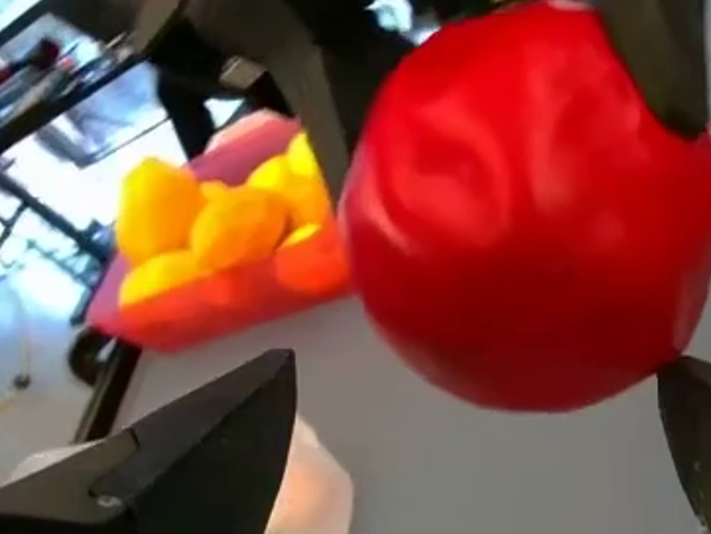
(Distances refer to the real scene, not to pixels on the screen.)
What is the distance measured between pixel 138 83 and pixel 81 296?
3.700ft

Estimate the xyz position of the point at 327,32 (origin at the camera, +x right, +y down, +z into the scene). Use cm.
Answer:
(-0.5, -5.0, 13.6)

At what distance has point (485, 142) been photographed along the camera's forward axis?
0.267ft

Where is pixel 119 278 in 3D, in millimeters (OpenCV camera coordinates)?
(-201, 10, 575)

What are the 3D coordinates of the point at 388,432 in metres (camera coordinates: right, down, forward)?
(0.020, 0.096, 0.372)

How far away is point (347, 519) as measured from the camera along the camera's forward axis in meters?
0.344

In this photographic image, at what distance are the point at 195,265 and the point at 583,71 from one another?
0.483 meters

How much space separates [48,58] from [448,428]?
2739 millimetres

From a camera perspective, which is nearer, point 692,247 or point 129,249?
point 692,247

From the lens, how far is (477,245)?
3.19 inches

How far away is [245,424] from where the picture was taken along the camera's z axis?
87 millimetres

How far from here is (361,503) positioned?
352mm

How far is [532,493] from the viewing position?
29.5 centimetres

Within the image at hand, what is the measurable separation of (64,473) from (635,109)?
80mm

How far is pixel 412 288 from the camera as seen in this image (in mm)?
88

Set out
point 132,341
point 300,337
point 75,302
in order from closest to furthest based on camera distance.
point 300,337, point 132,341, point 75,302

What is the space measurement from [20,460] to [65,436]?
0.810 feet

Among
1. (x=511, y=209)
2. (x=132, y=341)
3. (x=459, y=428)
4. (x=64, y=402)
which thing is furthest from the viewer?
(x=64, y=402)

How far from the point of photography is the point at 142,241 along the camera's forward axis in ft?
1.834

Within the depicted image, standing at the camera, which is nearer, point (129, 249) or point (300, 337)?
point (300, 337)

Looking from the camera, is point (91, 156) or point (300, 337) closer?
point (300, 337)

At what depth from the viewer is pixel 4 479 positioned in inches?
98.92

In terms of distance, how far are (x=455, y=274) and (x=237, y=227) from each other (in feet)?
1.278
